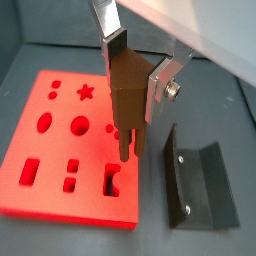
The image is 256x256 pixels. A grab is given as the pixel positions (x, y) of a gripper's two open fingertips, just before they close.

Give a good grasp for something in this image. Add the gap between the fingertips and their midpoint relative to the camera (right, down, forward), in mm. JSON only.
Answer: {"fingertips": [[160, 182], [184, 179]], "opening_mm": 45, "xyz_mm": [85, 72, 279]}

